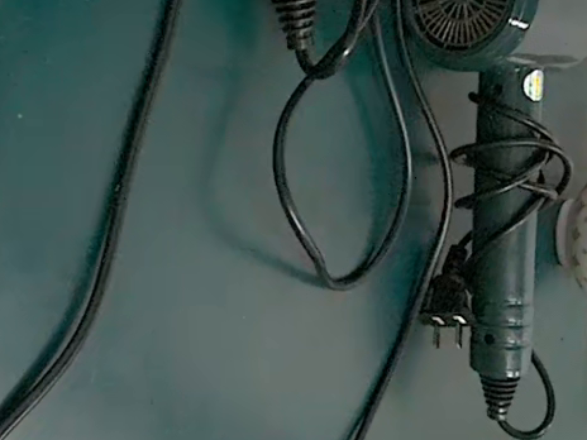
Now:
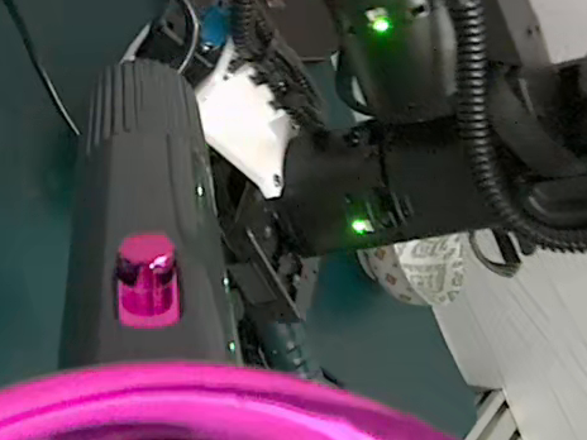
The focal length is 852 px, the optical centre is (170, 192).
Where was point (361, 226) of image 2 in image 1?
moved
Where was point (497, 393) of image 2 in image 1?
out of view
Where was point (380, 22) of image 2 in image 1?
moved
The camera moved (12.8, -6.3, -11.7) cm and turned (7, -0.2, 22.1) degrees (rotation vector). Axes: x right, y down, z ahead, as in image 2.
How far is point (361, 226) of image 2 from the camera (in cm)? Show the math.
In image 1: it moved, so can't triangulate
Depth by eye ~ 38.1 cm
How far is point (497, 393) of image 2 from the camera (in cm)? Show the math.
In image 1: out of view, so can't triangulate
Depth by eye ~ 86.2 cm
